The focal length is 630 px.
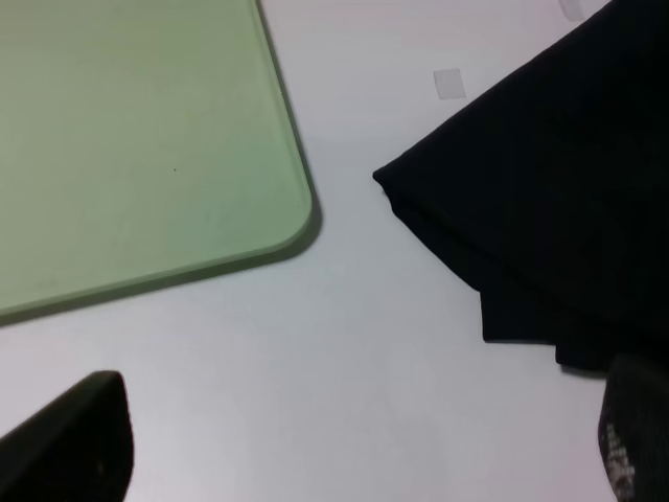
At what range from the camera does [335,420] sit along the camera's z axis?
33.6 cm

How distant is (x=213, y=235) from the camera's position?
0.39 metres

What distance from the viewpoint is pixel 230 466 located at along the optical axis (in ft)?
1.07

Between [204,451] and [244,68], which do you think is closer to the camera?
[204,451]

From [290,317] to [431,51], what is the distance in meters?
0.24

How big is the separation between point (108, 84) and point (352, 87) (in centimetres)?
17.5

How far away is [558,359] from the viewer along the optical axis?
0.35 m

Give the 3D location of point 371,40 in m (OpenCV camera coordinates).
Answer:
(0.029, -0.158, 0.486)

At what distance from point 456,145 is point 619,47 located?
0.14 m

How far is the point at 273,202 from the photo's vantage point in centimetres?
40.5

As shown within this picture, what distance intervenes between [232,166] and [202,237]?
57mm

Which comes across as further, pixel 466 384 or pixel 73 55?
pixel 73 55

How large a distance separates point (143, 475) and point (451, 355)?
0.568 ft

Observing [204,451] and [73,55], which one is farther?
[73,55]

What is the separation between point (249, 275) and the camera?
383 millimetres

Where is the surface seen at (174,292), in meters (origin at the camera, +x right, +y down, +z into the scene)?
(-0.095, 0.027, 0.379)

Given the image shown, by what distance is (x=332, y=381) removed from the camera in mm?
348

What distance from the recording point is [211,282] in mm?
381

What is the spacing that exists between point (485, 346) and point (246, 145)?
0.20m

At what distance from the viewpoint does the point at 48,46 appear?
18.78 inches

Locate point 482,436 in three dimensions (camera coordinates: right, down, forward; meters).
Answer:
(0.077, 0.098, 0.330)
